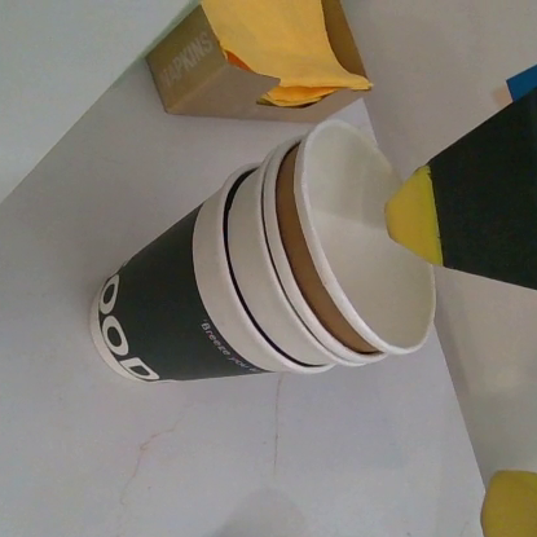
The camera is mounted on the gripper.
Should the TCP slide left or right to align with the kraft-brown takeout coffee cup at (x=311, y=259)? Right
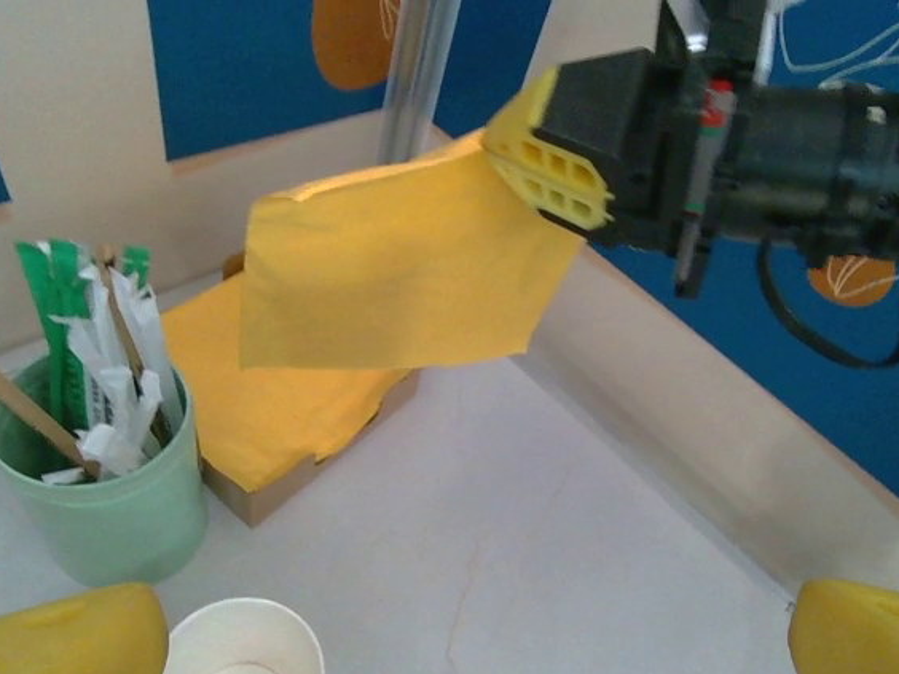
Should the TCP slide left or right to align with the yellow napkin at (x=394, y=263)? Left
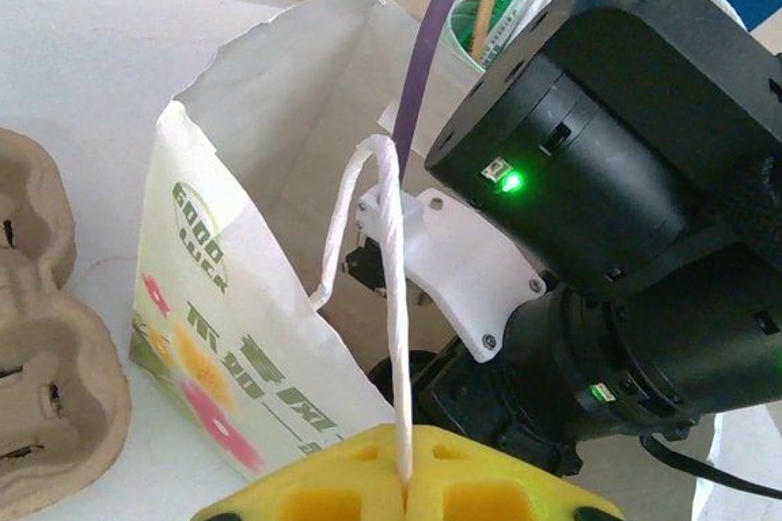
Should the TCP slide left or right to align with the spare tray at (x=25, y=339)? Left
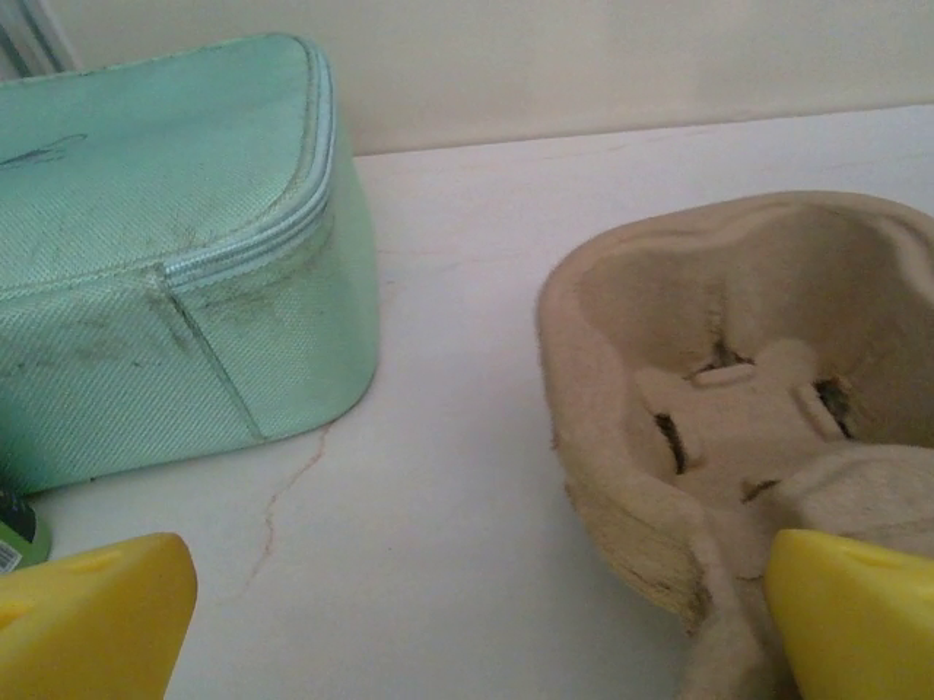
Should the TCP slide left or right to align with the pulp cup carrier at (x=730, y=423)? Right
